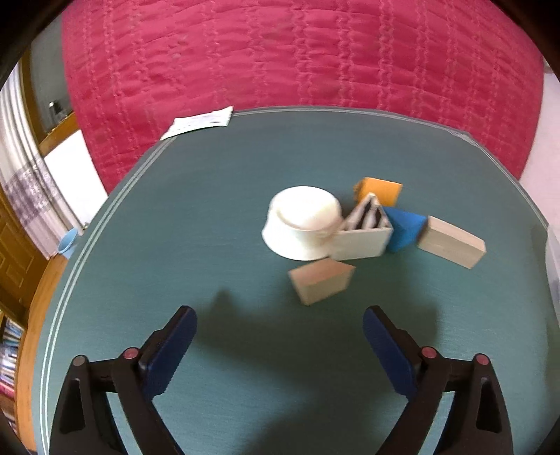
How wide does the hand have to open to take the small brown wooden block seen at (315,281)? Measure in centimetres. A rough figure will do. 2
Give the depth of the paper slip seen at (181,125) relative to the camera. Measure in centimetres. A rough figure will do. 38
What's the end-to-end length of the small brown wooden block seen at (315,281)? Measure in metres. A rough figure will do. 0.04
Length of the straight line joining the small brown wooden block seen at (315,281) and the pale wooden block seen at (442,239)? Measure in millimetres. 107
